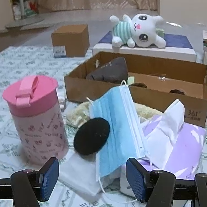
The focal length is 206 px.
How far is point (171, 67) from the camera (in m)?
0.56
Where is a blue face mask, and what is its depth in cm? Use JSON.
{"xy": [117, 126], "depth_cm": 31.7}
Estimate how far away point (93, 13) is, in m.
1.84
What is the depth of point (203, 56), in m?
0.61
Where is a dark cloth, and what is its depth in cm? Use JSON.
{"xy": [109, 69], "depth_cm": 54.6}
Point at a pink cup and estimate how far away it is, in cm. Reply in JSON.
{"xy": [37, 119], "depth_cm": 30.7}
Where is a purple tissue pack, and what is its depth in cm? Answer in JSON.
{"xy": [180, 142], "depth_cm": 27.1}
